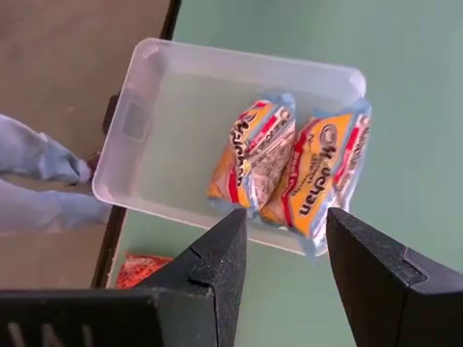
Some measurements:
Along the approach direction, how far is the red packet past the fingertips in cm? 18.8cm
What would it take, sideways and vertically, for the arm to point at the red packet in cm? 14.6cm left, 15.9cm down
